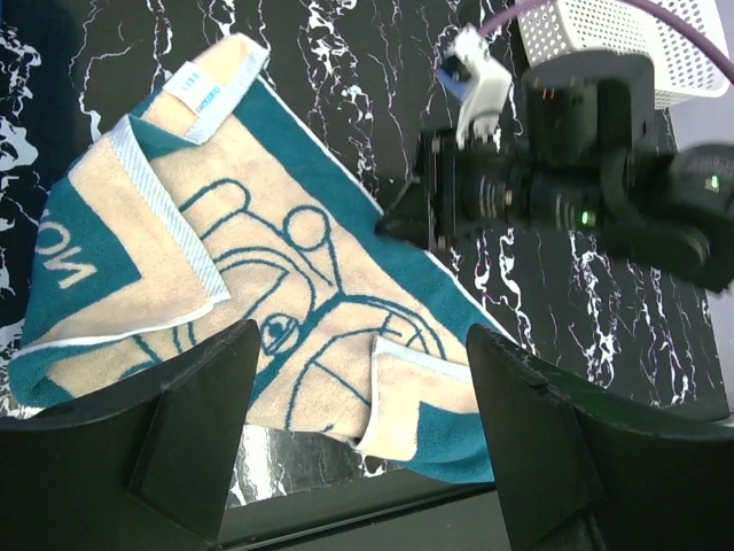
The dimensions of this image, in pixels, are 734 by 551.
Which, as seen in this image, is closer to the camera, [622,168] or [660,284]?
[622,168]

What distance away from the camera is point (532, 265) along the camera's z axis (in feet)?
1.771

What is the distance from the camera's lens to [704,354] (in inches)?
26.01

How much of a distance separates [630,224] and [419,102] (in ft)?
1.015

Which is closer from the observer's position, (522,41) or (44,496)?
(44,496)

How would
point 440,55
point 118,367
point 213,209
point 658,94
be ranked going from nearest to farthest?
point 118,367
point 213,209
point 440,55
point 658,94

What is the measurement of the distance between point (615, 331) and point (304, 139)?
0.462m

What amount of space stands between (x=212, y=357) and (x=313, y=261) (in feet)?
1.027

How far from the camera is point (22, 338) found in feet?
1.004

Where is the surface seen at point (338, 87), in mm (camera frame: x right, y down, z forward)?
(-31, -200, 465)

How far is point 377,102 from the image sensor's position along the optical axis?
0.483 metres

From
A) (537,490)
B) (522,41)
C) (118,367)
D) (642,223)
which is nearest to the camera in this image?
(537,490)

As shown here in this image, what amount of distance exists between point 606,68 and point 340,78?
29.1 cm

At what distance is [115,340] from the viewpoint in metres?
0.320

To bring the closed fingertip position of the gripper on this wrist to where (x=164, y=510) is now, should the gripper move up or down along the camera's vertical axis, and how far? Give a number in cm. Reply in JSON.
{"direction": "down", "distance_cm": 2.4}

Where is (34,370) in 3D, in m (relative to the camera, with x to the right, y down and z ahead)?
(-0.228, 0.062, 0.301)

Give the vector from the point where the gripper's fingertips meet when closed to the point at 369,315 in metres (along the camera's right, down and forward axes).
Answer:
(0.003, 0.015, 0.285)

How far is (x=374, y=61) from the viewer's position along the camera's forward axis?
49.1 centimetres

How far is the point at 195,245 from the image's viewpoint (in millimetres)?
366

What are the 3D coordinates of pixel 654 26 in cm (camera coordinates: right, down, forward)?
(46.8, -41.4, 72.5)

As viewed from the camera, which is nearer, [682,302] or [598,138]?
[598,138]

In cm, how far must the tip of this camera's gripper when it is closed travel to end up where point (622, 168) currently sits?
21.1

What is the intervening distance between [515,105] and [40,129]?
0.513 metres

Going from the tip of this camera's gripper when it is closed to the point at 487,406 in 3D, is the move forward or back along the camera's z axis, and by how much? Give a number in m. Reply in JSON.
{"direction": "back", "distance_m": 0.020}

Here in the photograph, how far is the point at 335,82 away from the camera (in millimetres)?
464

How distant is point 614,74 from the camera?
0.791 feet

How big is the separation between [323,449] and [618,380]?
0.403 metres
